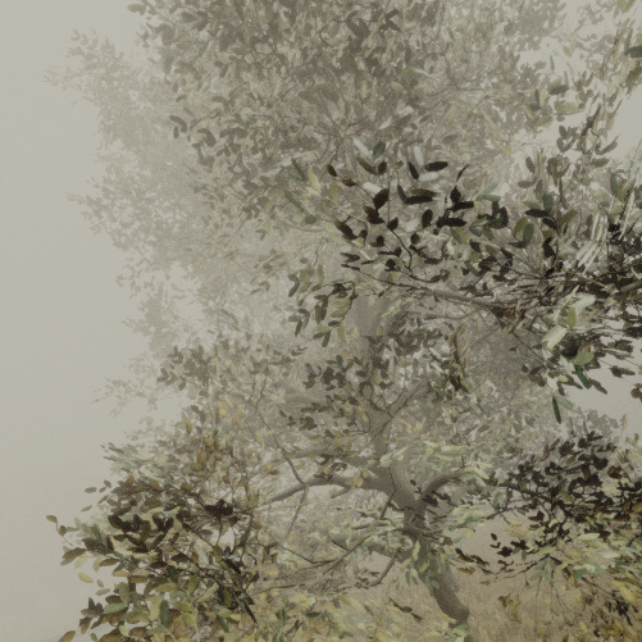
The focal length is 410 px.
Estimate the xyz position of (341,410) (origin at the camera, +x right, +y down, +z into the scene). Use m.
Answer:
(0.28, 1.21, 5.38)

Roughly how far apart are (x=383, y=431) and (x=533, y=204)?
3485mm

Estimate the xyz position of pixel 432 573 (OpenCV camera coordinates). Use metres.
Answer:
(1.49, 3.37, 5.25)

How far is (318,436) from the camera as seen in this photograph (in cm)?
537

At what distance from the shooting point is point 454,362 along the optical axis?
15.3 feet

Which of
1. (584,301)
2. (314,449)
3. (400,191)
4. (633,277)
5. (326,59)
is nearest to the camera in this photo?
(584,301)

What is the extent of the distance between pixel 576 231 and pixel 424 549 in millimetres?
6758

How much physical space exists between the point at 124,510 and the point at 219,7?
491 cm

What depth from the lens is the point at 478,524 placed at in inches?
196

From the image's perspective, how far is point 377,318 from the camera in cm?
784

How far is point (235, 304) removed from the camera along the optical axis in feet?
45.6

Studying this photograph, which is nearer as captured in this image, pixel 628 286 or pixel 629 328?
pixel 628 286

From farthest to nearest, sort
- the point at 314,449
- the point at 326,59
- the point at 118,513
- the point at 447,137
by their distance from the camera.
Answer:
1. the point at 314,449
2. the point at 447,137
3. the point at 326,59
4. the point at 118,513

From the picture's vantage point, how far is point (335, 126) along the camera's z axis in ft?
16.9

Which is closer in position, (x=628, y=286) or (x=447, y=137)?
(x=628, y=286)

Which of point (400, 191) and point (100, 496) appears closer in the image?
point (400, 191)

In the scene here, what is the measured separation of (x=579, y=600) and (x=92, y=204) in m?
10.7

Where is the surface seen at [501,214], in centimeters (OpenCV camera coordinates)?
(142, -82, 320)

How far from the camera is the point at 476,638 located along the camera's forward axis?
7937 mm

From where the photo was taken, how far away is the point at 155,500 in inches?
145

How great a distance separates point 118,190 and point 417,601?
1335 centimetres

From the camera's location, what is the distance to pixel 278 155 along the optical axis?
16.9 ft
